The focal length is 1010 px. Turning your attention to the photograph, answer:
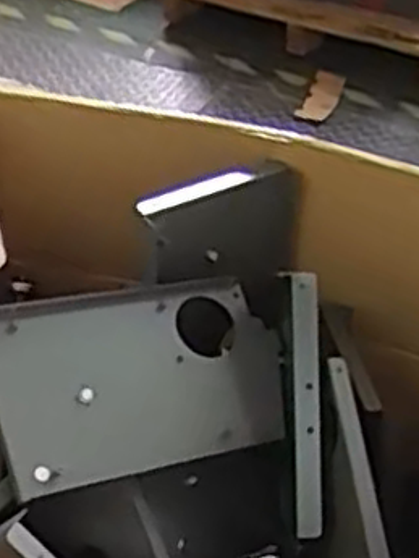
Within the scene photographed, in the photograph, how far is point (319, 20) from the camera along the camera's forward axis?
2.840 metres

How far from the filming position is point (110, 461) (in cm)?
73.8

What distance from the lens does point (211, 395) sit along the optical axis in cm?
80.6

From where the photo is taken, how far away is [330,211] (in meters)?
0.882

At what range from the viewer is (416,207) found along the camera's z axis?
2.732 ft

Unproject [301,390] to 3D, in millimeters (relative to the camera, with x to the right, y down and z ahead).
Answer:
(73, 88, 793)

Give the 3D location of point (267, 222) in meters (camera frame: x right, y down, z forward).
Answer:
(0.050, -0.048, 0.877)

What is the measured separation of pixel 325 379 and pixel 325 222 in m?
0.164

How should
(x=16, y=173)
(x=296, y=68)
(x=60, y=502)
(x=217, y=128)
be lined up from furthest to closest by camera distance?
(x=296, y=68) > (x=16, y=173) > (x=217, y=128) > (x=60, y=502)

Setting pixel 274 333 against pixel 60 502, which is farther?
pixel 274 333

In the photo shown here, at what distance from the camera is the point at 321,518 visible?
80.1 centimetres

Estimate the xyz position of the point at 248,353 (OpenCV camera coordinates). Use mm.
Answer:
(33, 64, 870)

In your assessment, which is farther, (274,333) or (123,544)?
(274,333)

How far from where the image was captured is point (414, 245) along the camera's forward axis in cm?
86.4

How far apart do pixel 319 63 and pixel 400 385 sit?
6.541 ft

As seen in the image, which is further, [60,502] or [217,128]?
[217,128]

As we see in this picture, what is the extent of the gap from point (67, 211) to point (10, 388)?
281mm

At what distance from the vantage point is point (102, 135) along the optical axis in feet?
3.013

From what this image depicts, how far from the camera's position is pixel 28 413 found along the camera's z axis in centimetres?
74.3

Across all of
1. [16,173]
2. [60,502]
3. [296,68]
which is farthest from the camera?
[296,68]

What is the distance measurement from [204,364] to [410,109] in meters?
2.020

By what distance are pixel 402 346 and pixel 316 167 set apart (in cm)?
19.4

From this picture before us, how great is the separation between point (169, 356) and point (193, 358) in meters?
0.021
